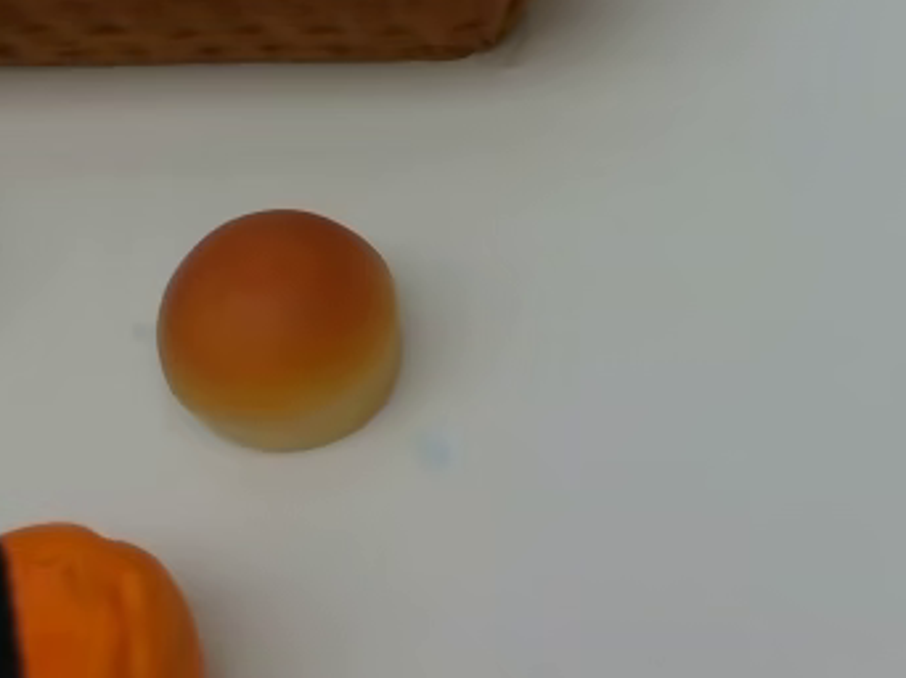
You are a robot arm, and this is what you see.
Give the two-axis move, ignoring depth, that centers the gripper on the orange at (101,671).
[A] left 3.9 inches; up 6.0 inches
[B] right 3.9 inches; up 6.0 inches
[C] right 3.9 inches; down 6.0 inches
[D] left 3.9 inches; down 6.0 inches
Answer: [D]
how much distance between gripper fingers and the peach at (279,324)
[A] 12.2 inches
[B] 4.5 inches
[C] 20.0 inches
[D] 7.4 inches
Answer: [A]
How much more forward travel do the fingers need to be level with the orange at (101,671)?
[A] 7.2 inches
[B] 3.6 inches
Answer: [A]
